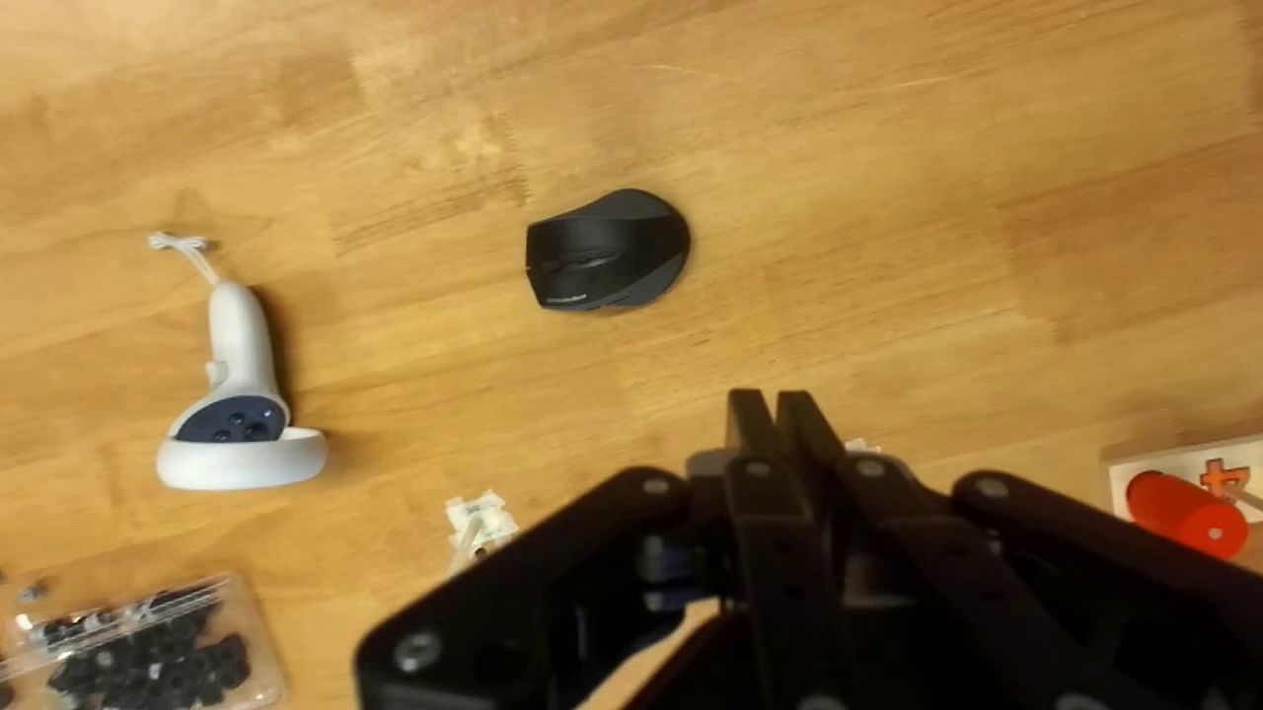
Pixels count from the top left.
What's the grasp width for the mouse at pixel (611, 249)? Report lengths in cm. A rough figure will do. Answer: My estimate is 7 centimetres.
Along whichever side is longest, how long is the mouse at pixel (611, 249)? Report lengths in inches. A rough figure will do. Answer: I'd say 4 inches.
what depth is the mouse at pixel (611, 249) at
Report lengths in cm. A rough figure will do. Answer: That's 43 centimetres.
